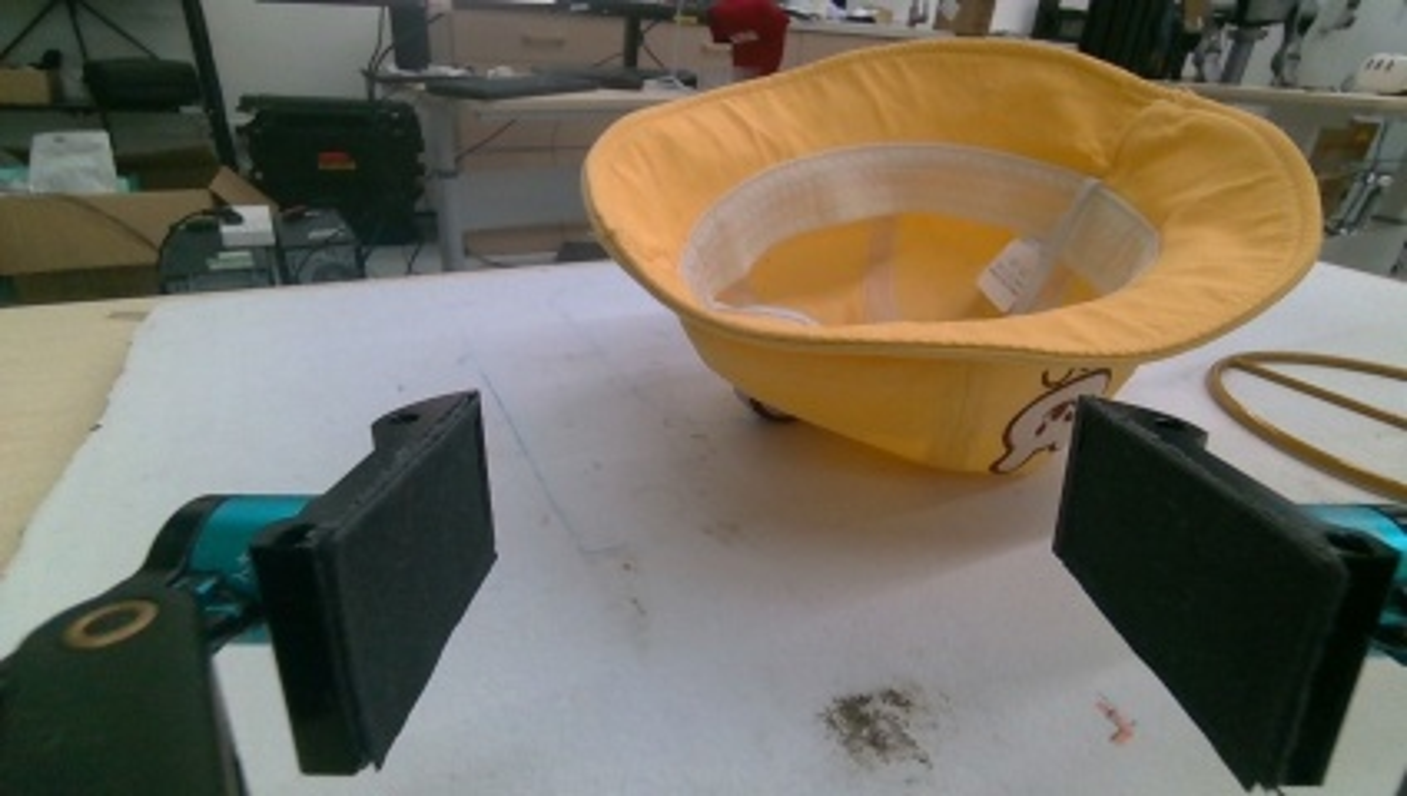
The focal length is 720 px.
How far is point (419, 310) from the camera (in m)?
0.362
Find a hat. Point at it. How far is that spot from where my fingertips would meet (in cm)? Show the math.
Where the fingertips would meet: at (765, 445), depth ≈ 11.4 cm
Hat: at (940, 223), depth ≈ 31.5 cm
Ahead = object depth - fingertip depth = 31.5 - 11.4 = 20.1 cm
Right of the fingertips ≈ 9.4 cm
Down from the fingertips ≈ -8.4 cm
Straight-line distance = sqrt(ahead^2 + right^2 + down^2) = sqrt(20.1^2 + 9.4^2 + (-8.4)^2) = 23.7 cm
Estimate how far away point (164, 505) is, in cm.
20.9
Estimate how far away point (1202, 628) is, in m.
0.074
